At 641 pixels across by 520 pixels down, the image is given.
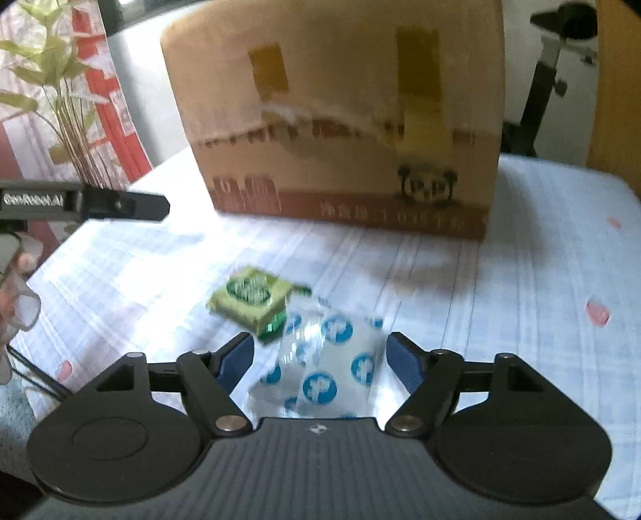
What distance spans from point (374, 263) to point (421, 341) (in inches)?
3.02

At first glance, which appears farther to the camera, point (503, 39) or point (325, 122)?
point (325, 122)

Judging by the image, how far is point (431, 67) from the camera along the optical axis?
0.147 meters

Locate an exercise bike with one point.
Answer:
(555,60)

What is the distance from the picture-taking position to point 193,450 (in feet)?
0.148

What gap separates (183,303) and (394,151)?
201mm

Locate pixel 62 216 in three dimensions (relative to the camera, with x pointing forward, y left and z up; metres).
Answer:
(0.108, 0.128, 0.024)

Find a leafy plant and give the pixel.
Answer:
(68, 104)

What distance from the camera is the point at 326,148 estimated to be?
8.59 inches

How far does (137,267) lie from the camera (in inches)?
10.93

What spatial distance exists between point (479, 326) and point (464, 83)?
0.154 metres

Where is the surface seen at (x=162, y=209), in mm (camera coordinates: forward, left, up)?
(164, 95, 34)

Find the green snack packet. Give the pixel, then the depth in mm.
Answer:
[250, 298], 196 mm

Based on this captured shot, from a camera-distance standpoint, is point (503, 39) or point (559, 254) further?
point (559, 254)

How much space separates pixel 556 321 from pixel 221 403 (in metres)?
0.203

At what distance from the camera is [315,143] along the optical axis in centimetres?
21.9

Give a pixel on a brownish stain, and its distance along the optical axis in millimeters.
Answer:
(425,276), 205 millimeters

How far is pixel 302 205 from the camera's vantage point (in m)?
0.270

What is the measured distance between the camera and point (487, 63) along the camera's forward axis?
5.09 inches

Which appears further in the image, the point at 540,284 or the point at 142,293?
the point at 142,293

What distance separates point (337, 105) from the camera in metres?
0.190
